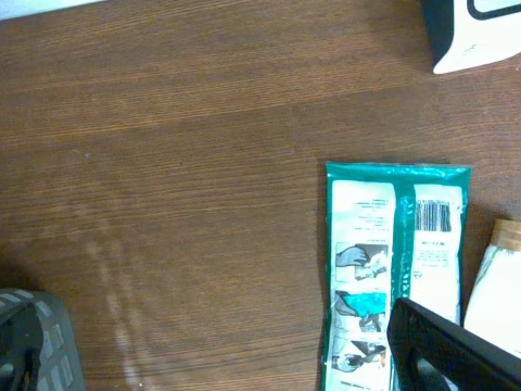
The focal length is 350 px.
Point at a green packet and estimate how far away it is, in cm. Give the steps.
Pixel: (395, 204)
Opposite edges: (327, 276), (459, 280)
Size in the image = sqrt((459 - 327)^2 + (280 - 276)^2) = 132 px
True size: about 12.9 cm
Distance = focal length * true size / size in the image = 350 * 12.9 / 132 = 34.2 cm
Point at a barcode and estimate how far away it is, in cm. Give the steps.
Pixel: (431, 210)
Opposite edges: (416, 216), (449, 216)
Size in the image = 449 - 416 = 33 px
True size: about 3.3 cm
Distance = focal length * true size / size in the image = 350 * 3.3 / 33 = 35.0 cm
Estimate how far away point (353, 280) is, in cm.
34.5
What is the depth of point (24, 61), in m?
0.396
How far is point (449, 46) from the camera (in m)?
0.320
